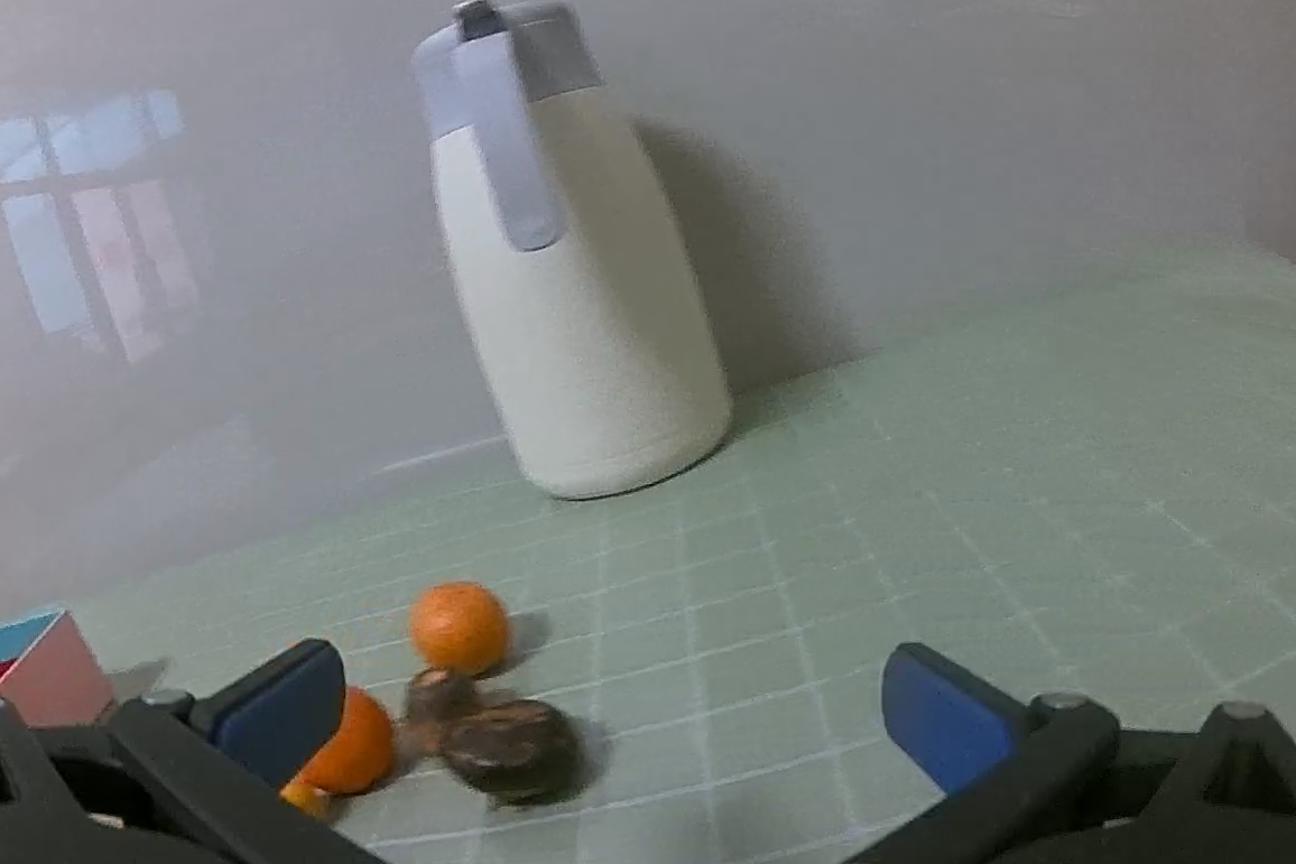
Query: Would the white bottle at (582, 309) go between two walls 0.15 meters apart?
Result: yep
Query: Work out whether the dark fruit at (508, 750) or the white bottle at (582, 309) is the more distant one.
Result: the white bottle
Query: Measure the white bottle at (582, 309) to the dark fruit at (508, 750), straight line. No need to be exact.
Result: 9 inches
